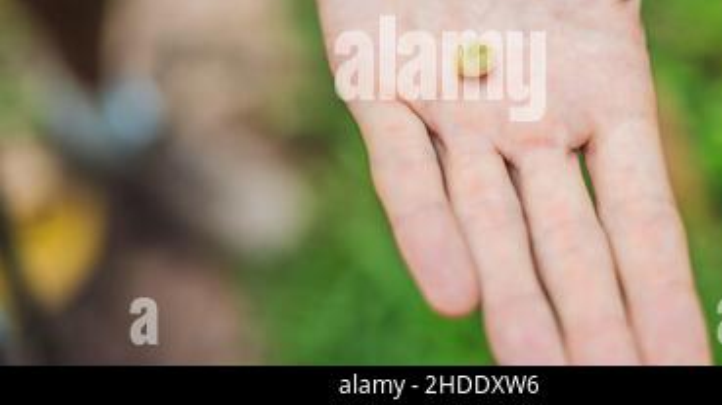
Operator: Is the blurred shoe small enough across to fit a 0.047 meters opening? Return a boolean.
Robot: false
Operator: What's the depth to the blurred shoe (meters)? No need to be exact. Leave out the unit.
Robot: 1.7
